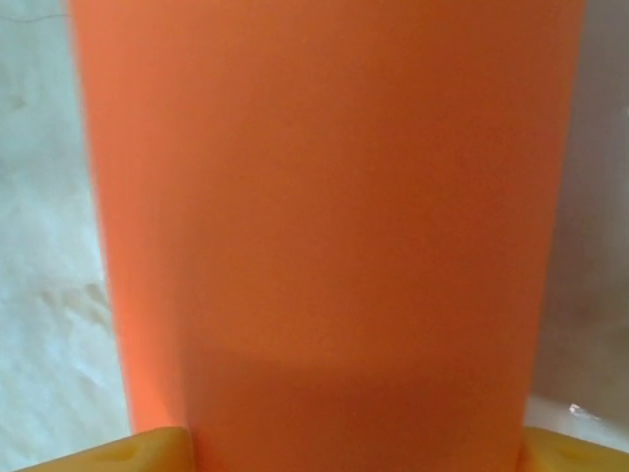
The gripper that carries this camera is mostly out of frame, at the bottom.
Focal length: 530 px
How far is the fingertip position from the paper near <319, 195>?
approx. 49 mm
